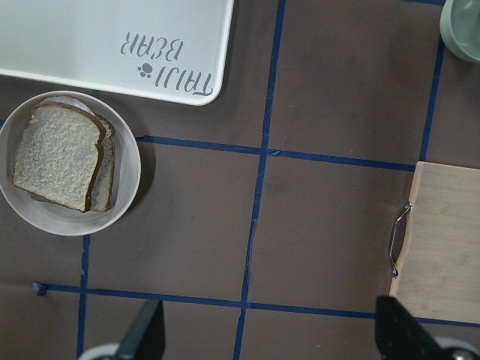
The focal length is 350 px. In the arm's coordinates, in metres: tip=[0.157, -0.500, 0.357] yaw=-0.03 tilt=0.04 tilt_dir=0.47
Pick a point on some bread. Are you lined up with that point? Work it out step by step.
Bread: pixel (61, 151)
Spot straight below the gripper: (243, 201)
Gap right in the image ≈ -0.239 m
Gap up in the image ≈ 0.076 m
Image right, in the arm's axes = (cos(yaw), sin(yaw)) = (cos(-0.03), sin(-0.03)) = (1.000, -0.030)
Image up, in the arm's axes = (-sin(yaw), cos(yaw)) = (0.030, 1.000)
Move = gap right × image right + gap up × image up = -0.239 × (1.000, -0.030) + 0.076 × (0.030, 1.000) = (-0.237, 0.083) m
Target = tip + move = (0.157, -0.500) + (-0.237, 0.083) = (-0.080, -0.417) m
Length of the move = √((-0.237)² + 0.083²) = 0.251 m
Lined up (within 0.02 m)? 0.251 ≥ 0.02, so no
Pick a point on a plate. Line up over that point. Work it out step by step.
Plate: pixel (52, 217)
Spot straight below the gripper: (243, 201)
Gap right in the image ≈ -0.276 m
Gap up in the image ≈ -0.019 m
Image right, in the arm's axes = (cos(yaw), sin(yaw)) = (cos(-0.03), sin(-0.03)) = (1.000, -0.030)
Image up, in the arm's axes = (-sin(yaw), cos(yaw)) = (0.030, 1.000)
Move = gap right × image right + gap up × image up = -0.276 × (1.000, -0.030) + (-0.019) × (0.030, 1.000) = (-0.277, -0.011) m
Target = tip + move = (0.157, -0.500) + (-0.277, -0.011) = (-0.120, -0.511) m
Length of the move = √((-0.277)² + (-0.011)²) = 0.277 m
Lined up to begin with (within 0.02 m)? 0.277 ≥ 0.02, so no
